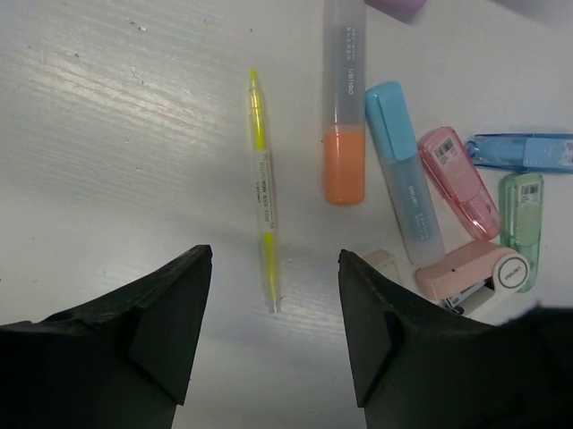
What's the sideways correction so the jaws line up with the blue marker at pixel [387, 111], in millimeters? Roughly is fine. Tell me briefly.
About 63 mm right.
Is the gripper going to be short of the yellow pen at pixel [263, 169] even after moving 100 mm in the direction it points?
no
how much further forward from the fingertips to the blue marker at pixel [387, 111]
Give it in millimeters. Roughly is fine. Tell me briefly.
Roughly 93 mm ahead of the tips.
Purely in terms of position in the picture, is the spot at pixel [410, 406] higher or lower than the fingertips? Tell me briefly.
In the picture, the spot at pixel [410, 406] appears lower than the fingertips.
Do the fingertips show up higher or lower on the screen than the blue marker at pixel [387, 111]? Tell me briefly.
The fingertips are lower in the 2D image.
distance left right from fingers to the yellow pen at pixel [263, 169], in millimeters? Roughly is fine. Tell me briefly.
Should be 8 mm left.
